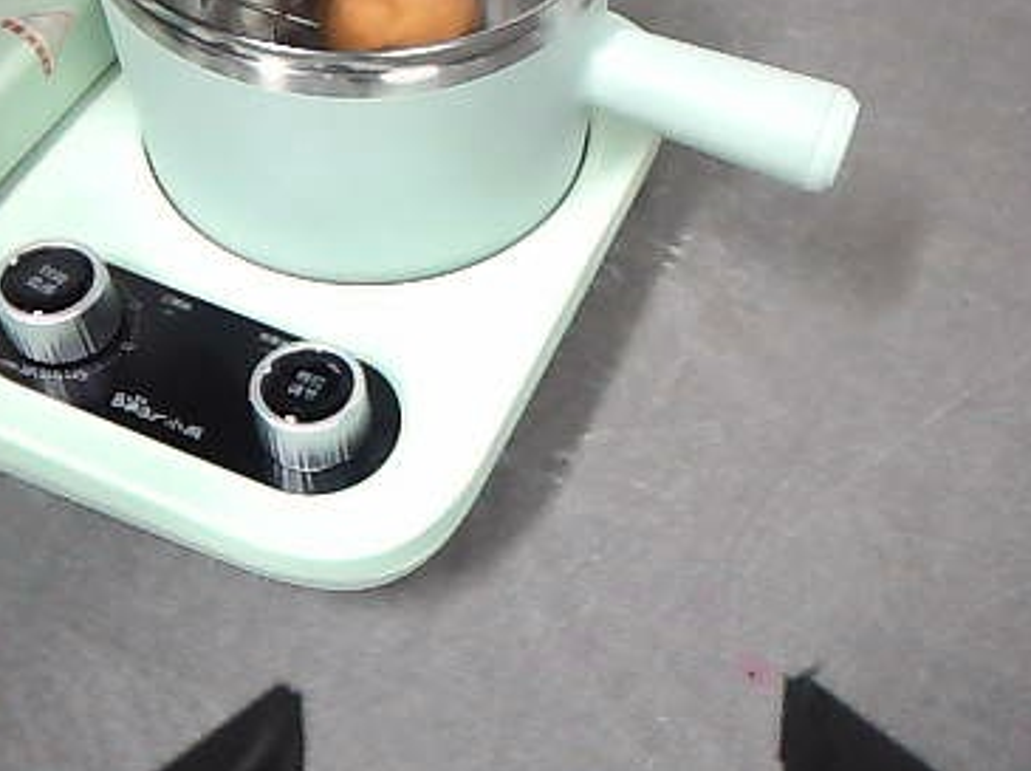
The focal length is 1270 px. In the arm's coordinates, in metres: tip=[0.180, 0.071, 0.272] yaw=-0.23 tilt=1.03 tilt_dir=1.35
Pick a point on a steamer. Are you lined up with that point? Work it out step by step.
Steamer: pixel (354, 125)
Spot straight below the gripper: below the image
Gap right in the image ≈ -0.052 m
Gap up in the image ≈ 0.223 m
Image right, in the arm's axes = (cos(yaw), sin(yaw)) = (cos(-0.23), sin(-0.23)) = (0.974, -0.228)
Image up, in the arm's axes = (-sin(yaw), cos(yaw)) = (0.228, 0.974)
Move = gap right × image right + gap up × image up = -0.052 × (0.974, -0.228) + 0.223 × (0.228, 0.974) = (0.000, 0.229) m
Goal = tip + move = (0.180, 0.071) + (0.000, 0.229) = (0.180, 0.300) m
Distance to move = √(0.000² + 0.229²) = 0.229 m
Lined up (within 0.02 m)? 0.229 ≥ 0.02, so no
